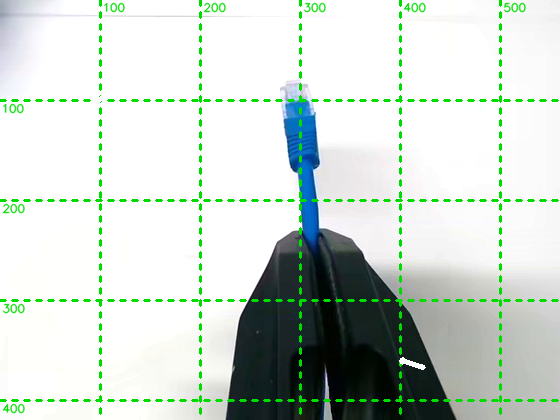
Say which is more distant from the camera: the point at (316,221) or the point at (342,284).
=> the point at (316,221)
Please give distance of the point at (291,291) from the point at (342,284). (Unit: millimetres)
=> 10 mm
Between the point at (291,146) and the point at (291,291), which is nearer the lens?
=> the point at (291,291)
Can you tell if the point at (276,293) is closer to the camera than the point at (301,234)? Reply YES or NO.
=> YES
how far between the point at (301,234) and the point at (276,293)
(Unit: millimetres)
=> 29 mm
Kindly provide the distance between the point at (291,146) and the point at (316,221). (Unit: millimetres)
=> 29 mm
